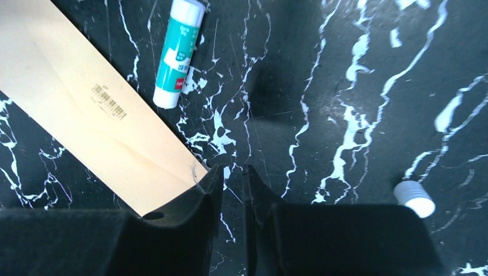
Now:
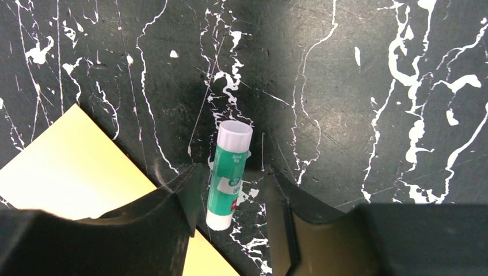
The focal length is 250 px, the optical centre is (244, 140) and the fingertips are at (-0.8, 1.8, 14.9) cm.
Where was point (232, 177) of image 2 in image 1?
[178, 50]
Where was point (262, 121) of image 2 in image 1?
[218, 7]
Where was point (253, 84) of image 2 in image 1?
out of view
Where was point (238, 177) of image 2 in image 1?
[184, 53]
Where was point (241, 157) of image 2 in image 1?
[189, 32]
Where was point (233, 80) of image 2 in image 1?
out of view
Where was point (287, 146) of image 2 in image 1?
[238, 38]
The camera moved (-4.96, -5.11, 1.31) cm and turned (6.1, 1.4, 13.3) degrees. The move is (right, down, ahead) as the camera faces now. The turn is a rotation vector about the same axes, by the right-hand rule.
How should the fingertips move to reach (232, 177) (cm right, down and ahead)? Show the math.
Match in image 1: (178, 50)
Lens distortion: small
With the camera's turn undone = (178, 50) rotated by (-6.1, -1.4, -13.3) degrees = (158, 96)
Shift in y = 96 - 177 = -81 px
Pixels from centre = 96 - 140 = -44 px
Depth = (focal length * move down - pixels from centre * move ahead) / shift = (250 * (-5.11) - (-44) * 1.31) / (-81) = (-1277.5 - (-57.64)) / (-81) = -1219.86 / (-81) = 15.1 cm
Right of the camera = (x - centre x) * depth / focal length = (232 - 244) * 15.1 / 250 = -0.7 cm
Down from the camera = (y - centre y) * depth / focal length = (177 - 140) * 15.1 / 250 = 2.2 cm
Offset = (right, down, depth) - fingertips = (-0.7, 2.2, 15.1) - (-0.8, 1.8, 14.9) = (0.1, 0.4, 0.2) cm
Is that point where the fingertips would close? yes
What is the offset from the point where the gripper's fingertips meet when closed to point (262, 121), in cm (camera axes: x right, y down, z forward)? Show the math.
Match in image 1: (218, 7)
Lens distortion: small
With the camera's turn undone = (218, 7) rotated by (-6.1, -1.4, -13.3) degrees = (188, 48)
Shift in x = 188 - 262 = -74 px
Pixels from centre = 188 - 244 = -56 px
Depth = (focal length * move right - pixels from centre * move ahead) / shift = (250 * (-4.96) - (-56) * 1.31) / (-74) = (-1240 - (-73.36)) / (-74) = -1166.64 / (-74) = 15.8 cm
Right of the camera = (x - centre x) * depth / focal length = (262 - 244) * 15.8 / 250 = 1.1 cm
Down from the camera = (y - centre y) * depth / focal length = (121 - 140) * 15.8 / 250 = -1.2 cm
Offset = (right, down, depth) - fingertips = (1.1, -1.2, 15.8) - (-0.8, 1.8, 14.9) = (1.9, -3.0, 0.9) cm
Is that point where the fingertips would close? no
